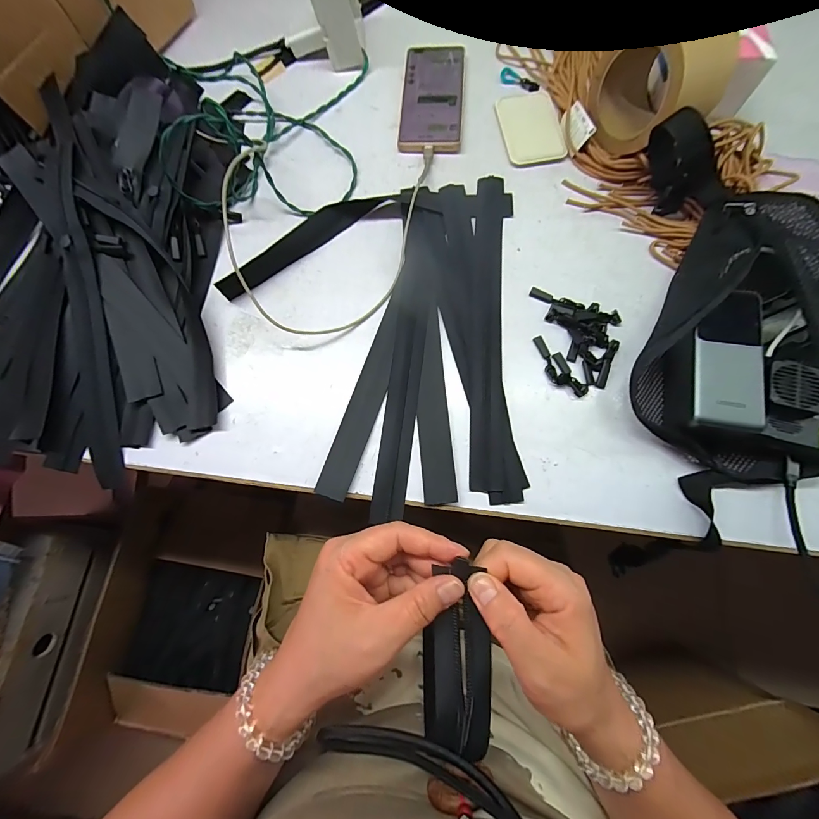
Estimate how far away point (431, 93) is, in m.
0.437
